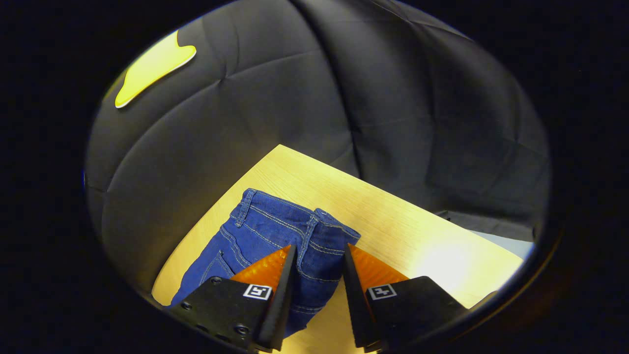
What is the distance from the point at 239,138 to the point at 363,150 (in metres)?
0.380

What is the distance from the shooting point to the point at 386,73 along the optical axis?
0.942 feet

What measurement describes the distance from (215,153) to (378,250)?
1.027ft

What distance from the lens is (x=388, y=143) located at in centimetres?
44.0

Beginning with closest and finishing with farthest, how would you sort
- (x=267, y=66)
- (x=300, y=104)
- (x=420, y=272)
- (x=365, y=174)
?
(x=420, y=272)
(x=267, y=66)
(x=300, y=104)
(x=365, y=174)

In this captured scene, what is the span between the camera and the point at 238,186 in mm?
307

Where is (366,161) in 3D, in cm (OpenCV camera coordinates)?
(17.6, -7.6, 52.0)

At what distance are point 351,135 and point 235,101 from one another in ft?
1.191

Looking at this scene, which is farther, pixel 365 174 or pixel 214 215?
pixel 365 174

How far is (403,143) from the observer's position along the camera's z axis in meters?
0.420

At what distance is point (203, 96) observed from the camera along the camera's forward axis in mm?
173

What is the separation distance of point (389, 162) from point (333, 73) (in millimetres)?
364

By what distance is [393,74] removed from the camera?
11.14 inches

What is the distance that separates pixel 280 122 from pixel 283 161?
10.5 centimetres

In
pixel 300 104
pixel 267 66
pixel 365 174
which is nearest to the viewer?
pixel 267 66

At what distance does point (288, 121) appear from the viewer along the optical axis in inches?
13.04

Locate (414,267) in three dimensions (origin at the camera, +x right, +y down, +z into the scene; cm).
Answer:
(10.9, 10.7, 12.2)

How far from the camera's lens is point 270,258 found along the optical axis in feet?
0.361

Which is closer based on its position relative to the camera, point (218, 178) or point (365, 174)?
point (218, 178)

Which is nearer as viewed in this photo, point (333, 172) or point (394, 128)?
point (333, 172)

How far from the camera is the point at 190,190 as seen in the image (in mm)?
236

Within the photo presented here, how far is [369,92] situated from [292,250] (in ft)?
1.470

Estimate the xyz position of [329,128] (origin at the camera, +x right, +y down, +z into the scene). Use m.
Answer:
(0.041, -0.169, 0.419)
